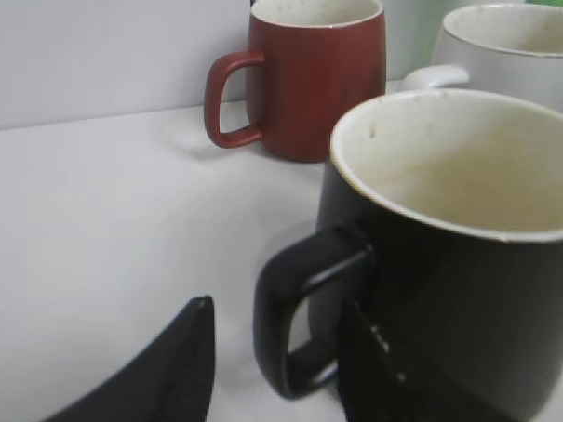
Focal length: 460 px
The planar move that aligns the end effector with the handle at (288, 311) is 0.4 centimetres to the right and 0.5 centimetres up.
